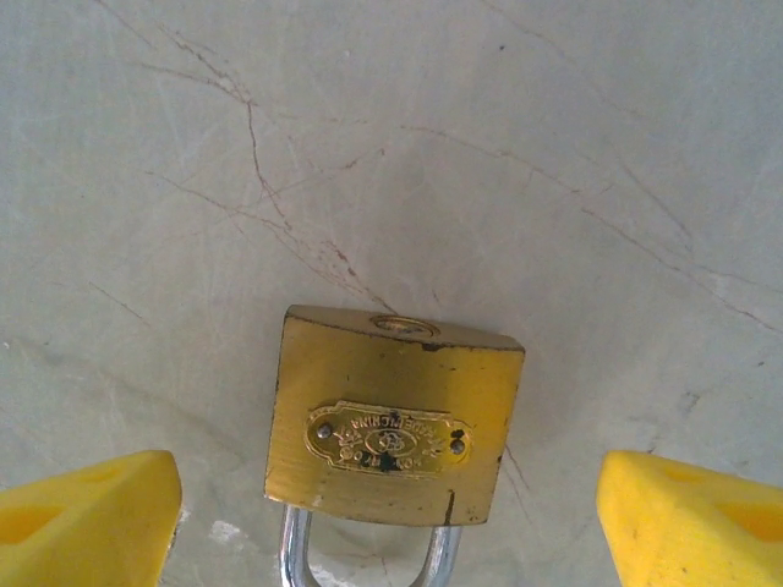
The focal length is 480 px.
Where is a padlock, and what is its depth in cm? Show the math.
Position in the image: (395, 404)
Opposite edges: (270, 442), (499, 469)
Size in pixels = sqrt((499 - 270)^2 + (469 - 442)^2) = 231 px
Real size: about 4.7 cm
Distance = focal length * real size / size in pixels = 480 * 4.7 / 231 = 9.8 cm
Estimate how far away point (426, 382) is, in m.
0.093
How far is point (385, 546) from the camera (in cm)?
11.8
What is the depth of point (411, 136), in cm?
10.0
